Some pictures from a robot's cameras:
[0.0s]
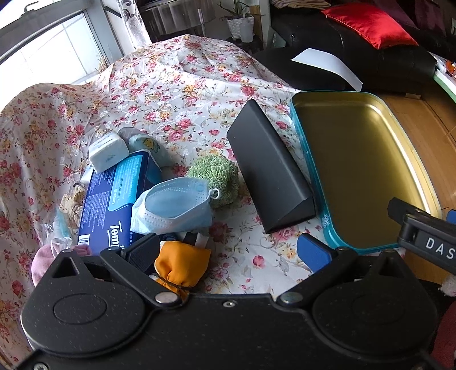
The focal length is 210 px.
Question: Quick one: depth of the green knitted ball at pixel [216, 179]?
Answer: 8.5 inches

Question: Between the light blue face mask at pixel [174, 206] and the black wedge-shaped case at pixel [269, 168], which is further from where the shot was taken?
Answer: the black wedge-shaped case

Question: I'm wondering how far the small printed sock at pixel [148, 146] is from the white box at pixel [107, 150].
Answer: 2.1 inches

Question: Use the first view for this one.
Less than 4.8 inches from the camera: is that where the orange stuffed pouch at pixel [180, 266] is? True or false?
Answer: false

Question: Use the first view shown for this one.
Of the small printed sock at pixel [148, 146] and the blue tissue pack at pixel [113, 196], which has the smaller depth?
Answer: the blue tissue pack

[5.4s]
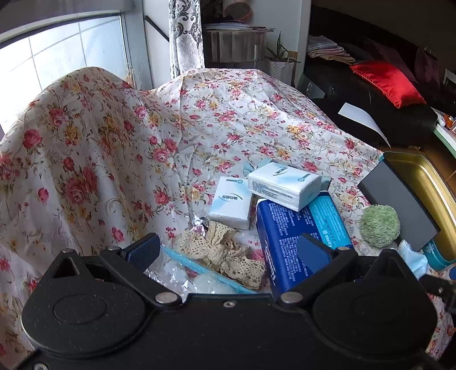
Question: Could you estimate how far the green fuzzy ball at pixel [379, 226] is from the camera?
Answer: 8.7 inches

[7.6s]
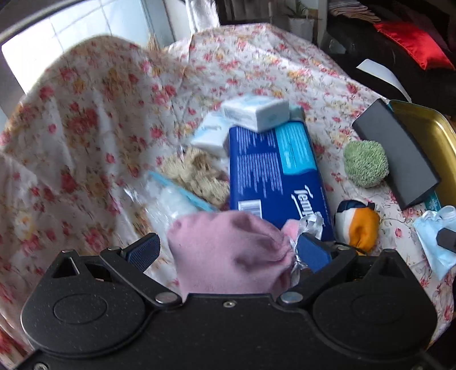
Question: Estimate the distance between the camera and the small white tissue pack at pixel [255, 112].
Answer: 8.1 inches

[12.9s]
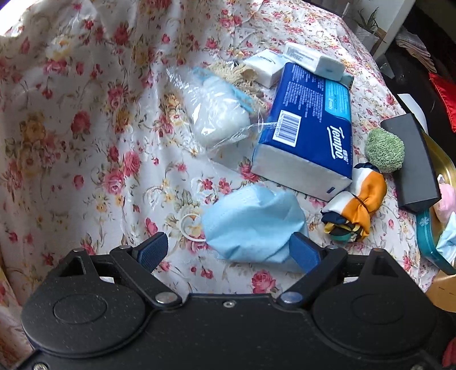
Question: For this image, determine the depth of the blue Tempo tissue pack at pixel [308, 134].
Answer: 7.0 inches

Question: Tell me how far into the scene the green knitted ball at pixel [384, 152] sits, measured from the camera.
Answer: 8.4 inches

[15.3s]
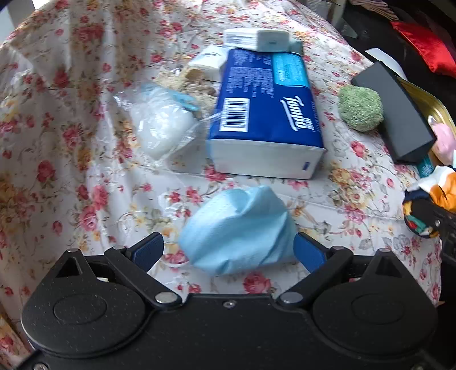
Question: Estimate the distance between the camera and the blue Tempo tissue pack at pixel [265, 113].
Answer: 6.4 inches

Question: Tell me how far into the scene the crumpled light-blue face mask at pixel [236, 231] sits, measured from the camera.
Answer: 5.0 inches

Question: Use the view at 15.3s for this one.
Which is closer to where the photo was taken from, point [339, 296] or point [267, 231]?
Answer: point [339, 296]

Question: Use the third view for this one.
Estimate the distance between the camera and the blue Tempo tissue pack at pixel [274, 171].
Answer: 7.9 inches

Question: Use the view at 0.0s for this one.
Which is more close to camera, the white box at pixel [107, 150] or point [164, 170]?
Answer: the white box at pixel [107, 150]

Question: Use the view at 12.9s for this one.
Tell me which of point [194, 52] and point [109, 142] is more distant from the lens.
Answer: point [194, 52]

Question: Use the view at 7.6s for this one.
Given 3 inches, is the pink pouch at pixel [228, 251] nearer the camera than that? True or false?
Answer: false

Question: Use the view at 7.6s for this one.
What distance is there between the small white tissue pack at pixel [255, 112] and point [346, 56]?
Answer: 30.6 inches

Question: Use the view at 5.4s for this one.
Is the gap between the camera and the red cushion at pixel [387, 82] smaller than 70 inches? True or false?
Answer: true

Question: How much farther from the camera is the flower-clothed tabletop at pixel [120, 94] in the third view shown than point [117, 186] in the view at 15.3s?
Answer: 3.8 inches

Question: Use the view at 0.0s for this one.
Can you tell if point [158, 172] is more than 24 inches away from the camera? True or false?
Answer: false

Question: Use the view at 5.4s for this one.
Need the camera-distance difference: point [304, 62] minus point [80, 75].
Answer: 30.7 inches

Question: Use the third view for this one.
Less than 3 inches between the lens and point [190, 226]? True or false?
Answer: false

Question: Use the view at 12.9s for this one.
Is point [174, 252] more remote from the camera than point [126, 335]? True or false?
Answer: true

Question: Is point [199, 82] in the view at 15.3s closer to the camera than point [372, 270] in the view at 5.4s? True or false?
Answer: false

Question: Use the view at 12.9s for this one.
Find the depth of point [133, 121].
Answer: 8.5 inches

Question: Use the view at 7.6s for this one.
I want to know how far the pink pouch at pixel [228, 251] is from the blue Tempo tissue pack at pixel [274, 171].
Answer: 4.2 inches

